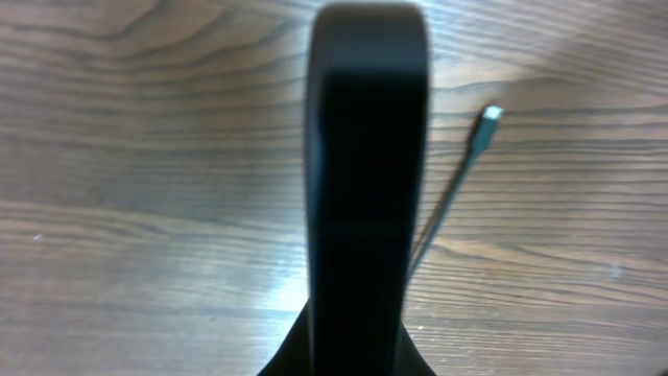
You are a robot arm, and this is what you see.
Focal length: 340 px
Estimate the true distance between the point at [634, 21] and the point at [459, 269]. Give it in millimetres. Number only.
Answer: 192
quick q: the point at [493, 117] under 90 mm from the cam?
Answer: nope
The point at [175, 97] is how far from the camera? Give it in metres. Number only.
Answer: 0.185
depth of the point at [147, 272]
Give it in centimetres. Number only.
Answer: 22.3
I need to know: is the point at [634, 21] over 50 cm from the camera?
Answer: nope
